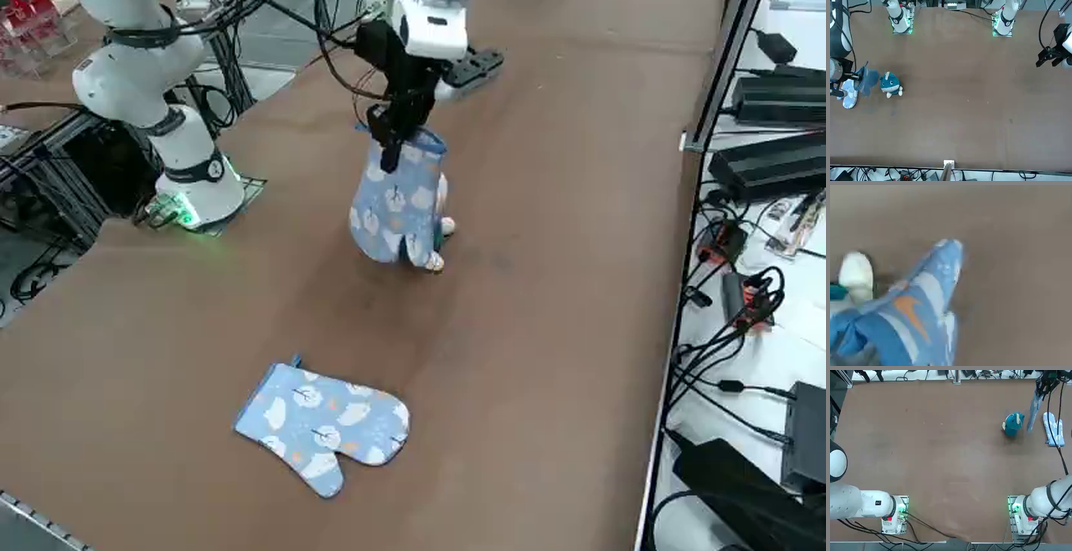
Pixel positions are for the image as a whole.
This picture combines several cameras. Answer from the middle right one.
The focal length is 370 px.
The range from the camera to pixel x=884, y=233 is 41.3 cm.
The distance of pixel x=1018, y=194 from pixel x=1041, y=188 is about 2.7 cm.
The z-distance from the camera to pixel x=1042, y=347 is 48.4 cm.
Pixel x=1011, y=359 is at a depth of 48.4 cm.
A string stretched from pixel x=966, y=226 to pixel x=1011, y=359 would measure 19.1 cm.
The distance separating pixel x=1042, y=347 and pixel x=884, y=233 is roughly 25.4 cm.
